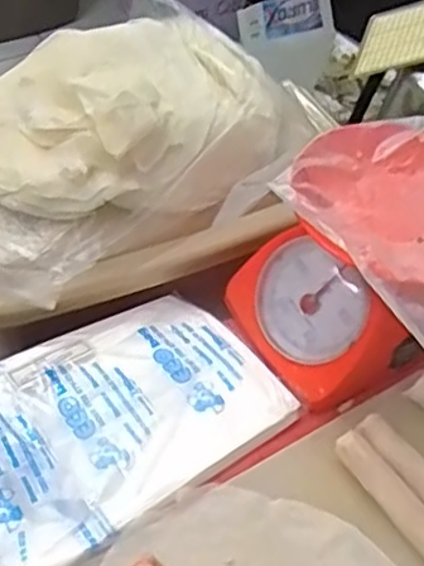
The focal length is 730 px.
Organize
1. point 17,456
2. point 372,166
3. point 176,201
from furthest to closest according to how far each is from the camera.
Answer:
point 176,201 → point 372,166 → point 17,456

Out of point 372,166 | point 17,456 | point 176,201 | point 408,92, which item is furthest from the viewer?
point 408,92

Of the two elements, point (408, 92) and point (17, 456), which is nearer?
point (17, 456)

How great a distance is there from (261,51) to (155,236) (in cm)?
59.3

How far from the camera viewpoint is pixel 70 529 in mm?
531

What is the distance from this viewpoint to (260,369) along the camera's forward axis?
650mm

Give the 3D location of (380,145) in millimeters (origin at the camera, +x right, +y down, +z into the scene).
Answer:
(138, -115, 633)

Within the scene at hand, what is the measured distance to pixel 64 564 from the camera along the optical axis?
0.52 metres

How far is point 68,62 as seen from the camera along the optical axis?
73.2 cm

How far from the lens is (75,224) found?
0.67 metres

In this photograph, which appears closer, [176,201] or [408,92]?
[176,201]

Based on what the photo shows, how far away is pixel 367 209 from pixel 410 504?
22.4cm

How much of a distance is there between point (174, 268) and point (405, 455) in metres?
0.27

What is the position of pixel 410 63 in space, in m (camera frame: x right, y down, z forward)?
(0.221, -0.249, 0.860)

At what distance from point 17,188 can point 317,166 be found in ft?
0.87

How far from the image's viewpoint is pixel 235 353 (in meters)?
0.66

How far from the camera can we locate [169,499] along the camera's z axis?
55.9 cm

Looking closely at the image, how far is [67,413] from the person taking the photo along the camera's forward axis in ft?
1.91

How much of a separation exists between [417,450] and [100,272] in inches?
12.14

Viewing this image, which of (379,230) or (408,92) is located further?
(408,92)

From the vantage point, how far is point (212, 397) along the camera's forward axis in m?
0.62

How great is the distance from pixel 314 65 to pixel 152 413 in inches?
31.96

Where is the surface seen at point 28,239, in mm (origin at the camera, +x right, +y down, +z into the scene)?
(-170, -40, 658)
